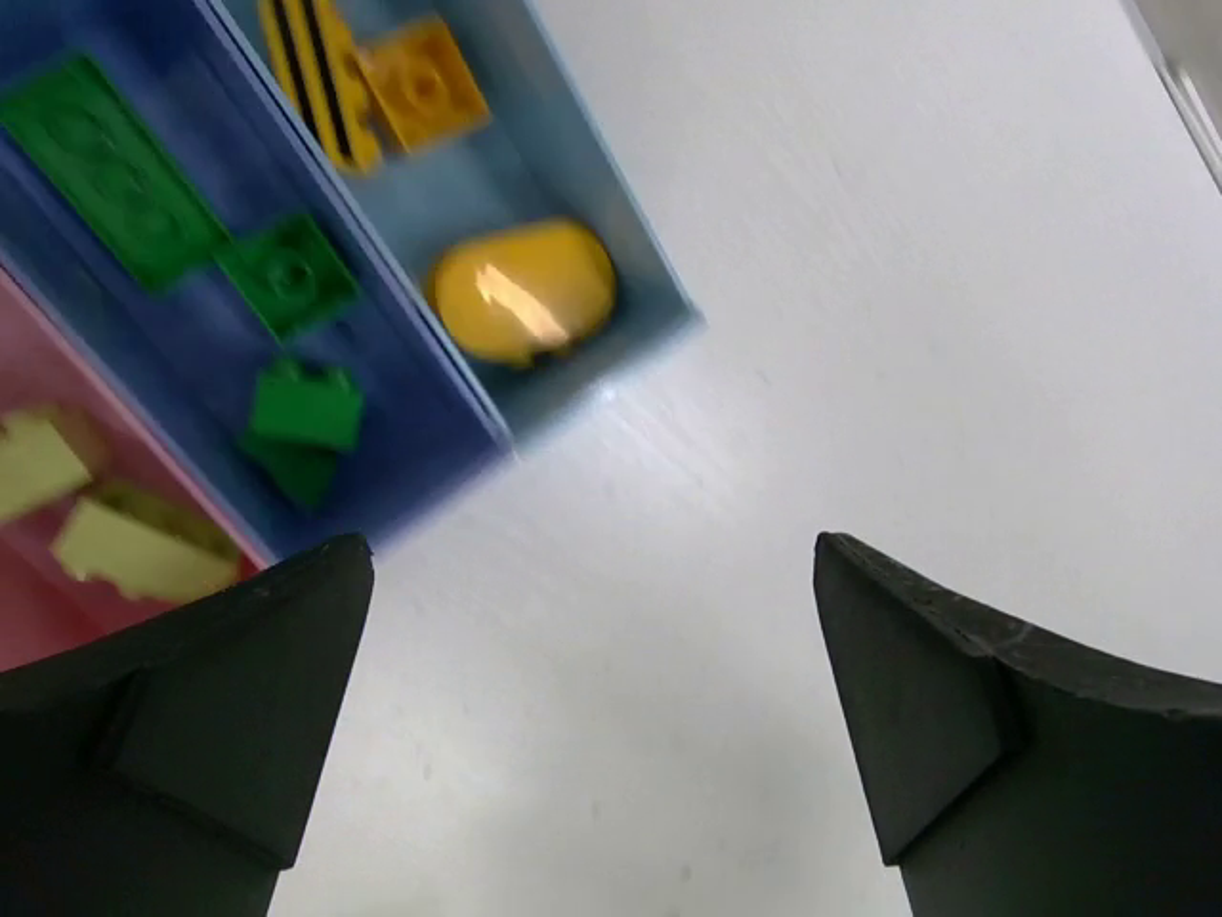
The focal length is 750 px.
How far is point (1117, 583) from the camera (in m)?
0.470
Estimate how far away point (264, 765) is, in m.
0.107
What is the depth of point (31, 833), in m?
0.066
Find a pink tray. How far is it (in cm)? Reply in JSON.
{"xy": [52, 612], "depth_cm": 23.6}
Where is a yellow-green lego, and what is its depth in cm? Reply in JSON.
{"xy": [155, 549], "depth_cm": 22.8}
